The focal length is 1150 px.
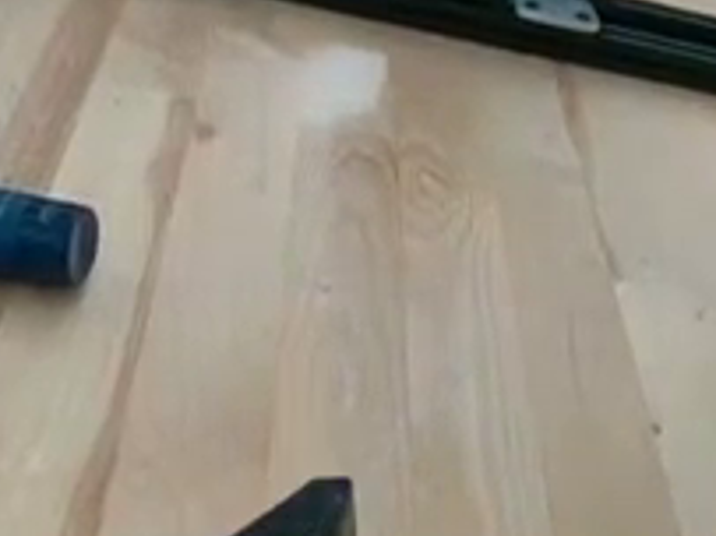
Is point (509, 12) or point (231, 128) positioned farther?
point (509, 12)

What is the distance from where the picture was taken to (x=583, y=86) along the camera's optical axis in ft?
2.099

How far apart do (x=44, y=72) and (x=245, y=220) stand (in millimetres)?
130

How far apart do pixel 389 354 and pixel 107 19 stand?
260 millimetres

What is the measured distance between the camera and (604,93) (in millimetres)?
637

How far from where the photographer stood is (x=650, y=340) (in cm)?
46.2

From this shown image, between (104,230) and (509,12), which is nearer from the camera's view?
(104,230)

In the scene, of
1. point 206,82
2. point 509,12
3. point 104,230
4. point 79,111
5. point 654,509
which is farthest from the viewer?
point 509,12

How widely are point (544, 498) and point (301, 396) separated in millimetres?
90

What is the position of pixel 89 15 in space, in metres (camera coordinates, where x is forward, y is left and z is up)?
(0.579, 0.130, 0.123)

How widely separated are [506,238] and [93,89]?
0.195 m

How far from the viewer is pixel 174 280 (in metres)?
0.428

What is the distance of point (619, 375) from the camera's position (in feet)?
1.440

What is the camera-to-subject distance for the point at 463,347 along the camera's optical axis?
43.3 cm

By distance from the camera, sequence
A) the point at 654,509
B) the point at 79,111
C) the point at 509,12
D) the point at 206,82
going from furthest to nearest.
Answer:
the point at 509,12
the point at 206,82
the point at 79,111
the point at 654,509

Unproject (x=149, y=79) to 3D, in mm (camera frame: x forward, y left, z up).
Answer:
(542, 95, 87)

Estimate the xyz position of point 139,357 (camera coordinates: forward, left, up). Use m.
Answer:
(0.392, 0.073, -0.031)

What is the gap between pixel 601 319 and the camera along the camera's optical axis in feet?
1.530

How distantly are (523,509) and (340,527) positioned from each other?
28.9cm

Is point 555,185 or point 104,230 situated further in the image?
point 555,185

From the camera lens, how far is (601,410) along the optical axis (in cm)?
41.9

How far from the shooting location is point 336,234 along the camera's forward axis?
0.475 m

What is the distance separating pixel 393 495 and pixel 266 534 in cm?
28.0
